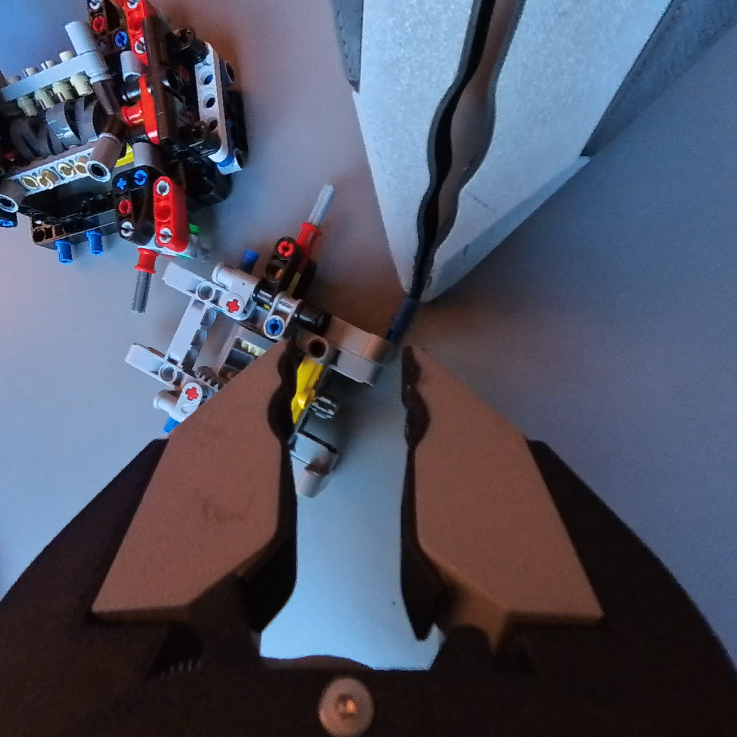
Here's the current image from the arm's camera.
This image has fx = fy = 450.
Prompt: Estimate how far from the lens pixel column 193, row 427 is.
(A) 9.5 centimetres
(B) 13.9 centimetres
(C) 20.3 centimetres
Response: (A)

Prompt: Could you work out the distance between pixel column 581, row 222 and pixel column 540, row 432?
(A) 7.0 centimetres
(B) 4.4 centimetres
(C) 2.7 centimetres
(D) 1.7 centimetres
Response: (A)

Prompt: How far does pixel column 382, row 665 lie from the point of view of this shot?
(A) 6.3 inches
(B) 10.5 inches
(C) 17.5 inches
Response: (A)

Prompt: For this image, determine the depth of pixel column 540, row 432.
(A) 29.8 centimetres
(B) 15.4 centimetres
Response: (B)

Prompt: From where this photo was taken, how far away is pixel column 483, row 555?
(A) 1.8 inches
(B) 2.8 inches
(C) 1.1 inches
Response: (B)

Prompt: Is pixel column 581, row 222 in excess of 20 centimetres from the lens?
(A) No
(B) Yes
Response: (A)

